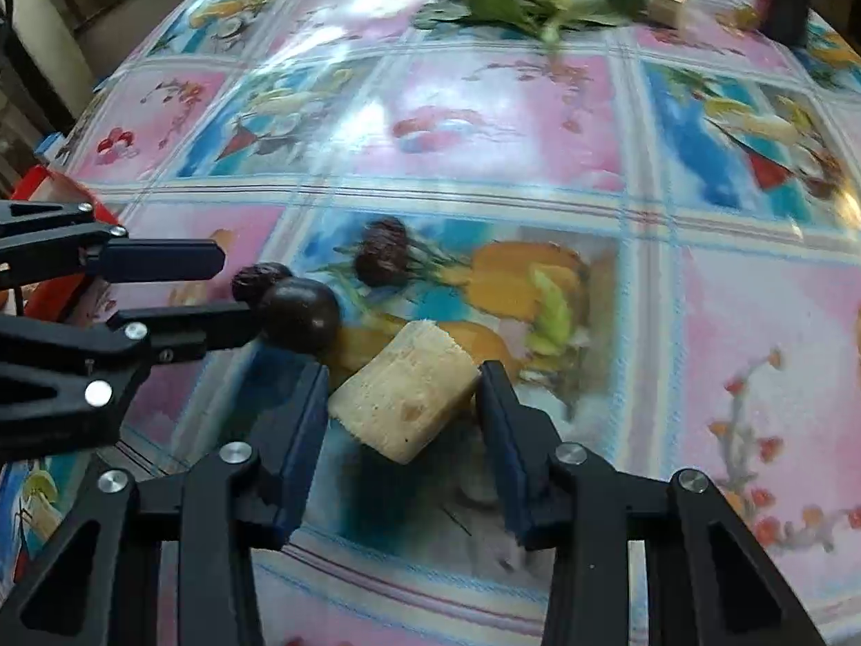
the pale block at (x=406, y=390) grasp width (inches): 1.4
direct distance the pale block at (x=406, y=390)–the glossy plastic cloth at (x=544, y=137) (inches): 5.4
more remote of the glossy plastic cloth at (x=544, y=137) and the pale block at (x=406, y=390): glossy plastic cloth
